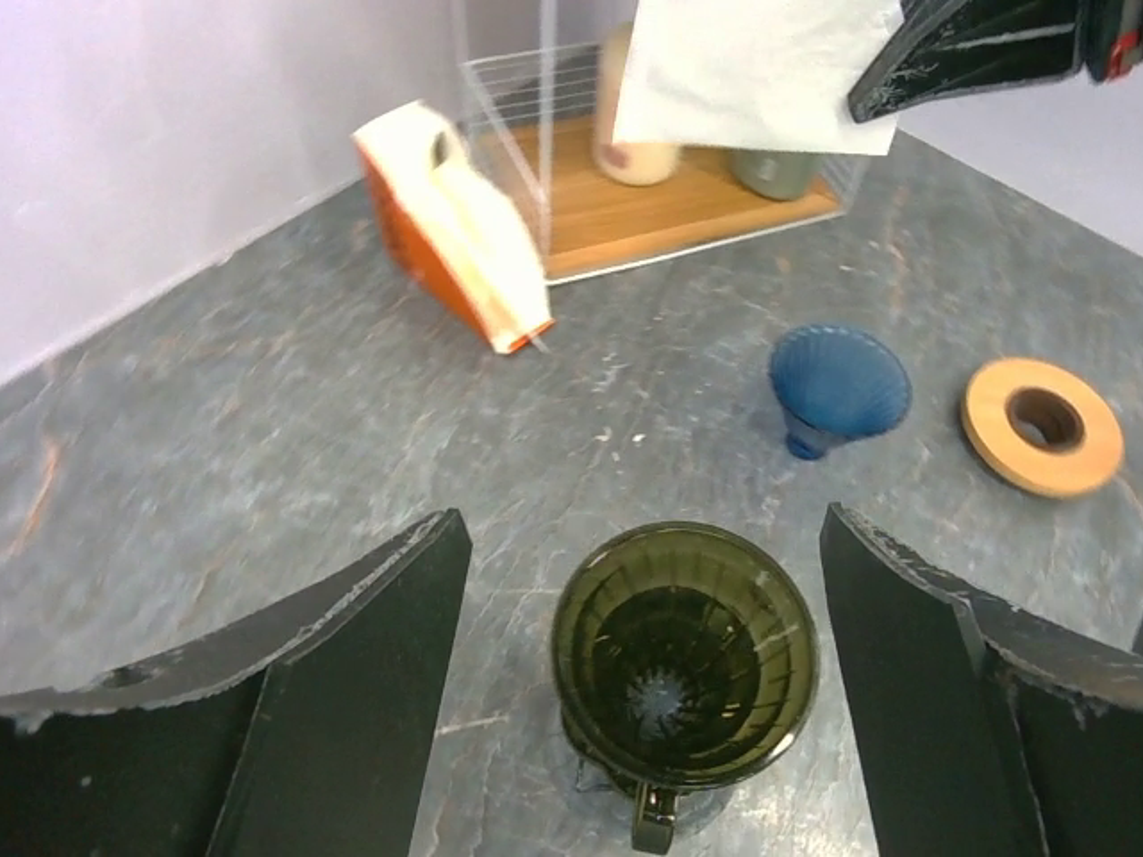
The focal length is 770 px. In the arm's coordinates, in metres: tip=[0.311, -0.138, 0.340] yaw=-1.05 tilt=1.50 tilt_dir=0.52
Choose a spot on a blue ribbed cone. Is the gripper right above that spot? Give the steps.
Blue ribbed cone: at (842, 384)
Going straight down, the gripper lands at: (605, 738)
Gap right in the picture ≈ 0.161 m
Gap up in the picture ≈ 0.264 m
Picture right, in the arm's axes = (cos(yaw), sin(yaw)) = (cos(-1.05), sin(-1.05)) = (0.498, -0.867)
Picture up, in the arm's axes = (-sin(yaw), cos(yaw)) = (0.867, 0.498)
Move = gap right · picture right + gap up · picture up = 0.161 · (0.498, -0.867) + 0.264 · (0.867, 0.498) = (0.309, -0.008) m
Goal = tip + move = (0.311, -0.138) + (0.309, -0.008) = (0.620, -0.146) m
Length of the move = √(0.309² + (-0.008)²) = 0.309 m
Lined up (within 0.02 m)? 0.309 ≥ 0.02, so no
